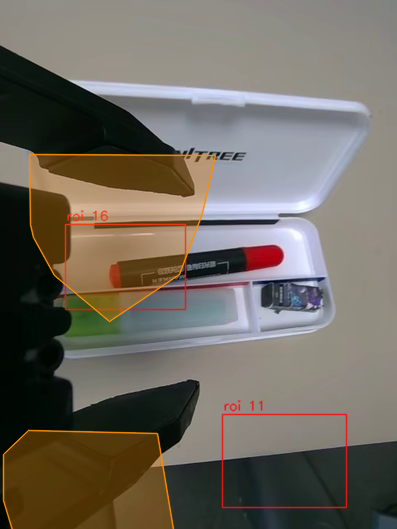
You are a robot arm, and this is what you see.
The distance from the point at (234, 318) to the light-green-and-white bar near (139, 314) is 6.6 cm.
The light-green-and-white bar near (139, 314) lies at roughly 20.4 cm from the camera.
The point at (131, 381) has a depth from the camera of 20.5 cm.
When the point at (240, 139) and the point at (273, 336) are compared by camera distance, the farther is the point at (273, 336).
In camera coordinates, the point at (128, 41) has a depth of 27.2 cm.
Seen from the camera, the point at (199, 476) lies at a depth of 89.9 cm.
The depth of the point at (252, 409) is 21.7 cm.
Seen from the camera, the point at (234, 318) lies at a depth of 22.7 cm.
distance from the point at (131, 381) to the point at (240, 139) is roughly 16.3 cm
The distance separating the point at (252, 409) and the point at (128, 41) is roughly 30.6 cm.
